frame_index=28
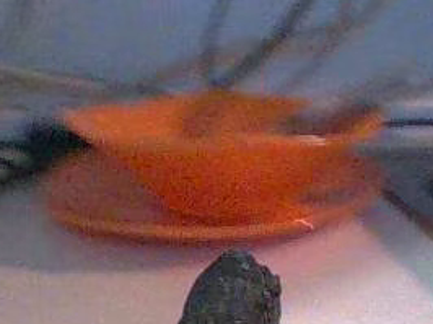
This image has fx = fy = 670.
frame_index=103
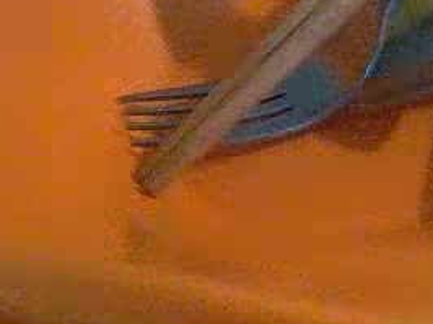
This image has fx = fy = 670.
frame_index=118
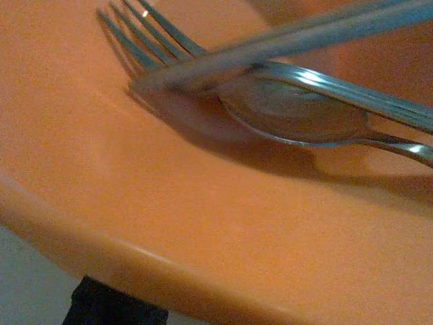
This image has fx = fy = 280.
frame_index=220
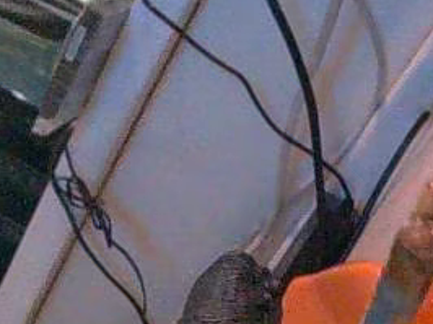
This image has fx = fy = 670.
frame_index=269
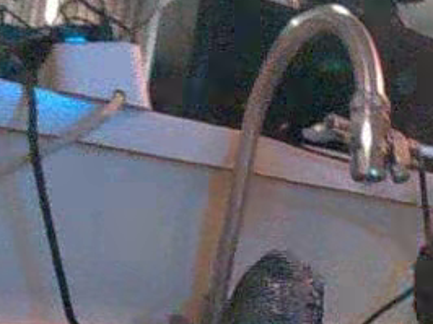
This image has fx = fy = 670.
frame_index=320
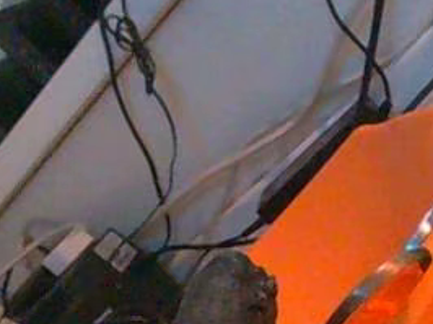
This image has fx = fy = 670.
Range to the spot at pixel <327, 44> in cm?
54.3
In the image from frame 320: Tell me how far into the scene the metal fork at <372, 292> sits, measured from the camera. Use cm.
17.7
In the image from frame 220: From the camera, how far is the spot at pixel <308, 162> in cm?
52.8
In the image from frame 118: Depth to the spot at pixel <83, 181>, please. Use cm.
7.4
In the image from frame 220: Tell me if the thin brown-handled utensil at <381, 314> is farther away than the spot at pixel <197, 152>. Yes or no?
No.
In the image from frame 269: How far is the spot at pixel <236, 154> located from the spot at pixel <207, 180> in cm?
4.3
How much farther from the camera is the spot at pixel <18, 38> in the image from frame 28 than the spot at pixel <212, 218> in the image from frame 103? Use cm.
46.6
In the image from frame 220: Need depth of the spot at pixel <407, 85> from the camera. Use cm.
50.0
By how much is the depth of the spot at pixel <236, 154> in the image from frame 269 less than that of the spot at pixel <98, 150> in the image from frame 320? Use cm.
9.8
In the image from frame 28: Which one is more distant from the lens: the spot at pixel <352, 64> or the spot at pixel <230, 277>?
spot at pixel <352, 64>
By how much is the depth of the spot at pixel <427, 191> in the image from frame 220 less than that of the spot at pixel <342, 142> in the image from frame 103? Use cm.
4.4
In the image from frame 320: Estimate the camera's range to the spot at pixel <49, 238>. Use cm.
72.7
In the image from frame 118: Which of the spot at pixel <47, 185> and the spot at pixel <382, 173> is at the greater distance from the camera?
spot at pixel <382, 173>
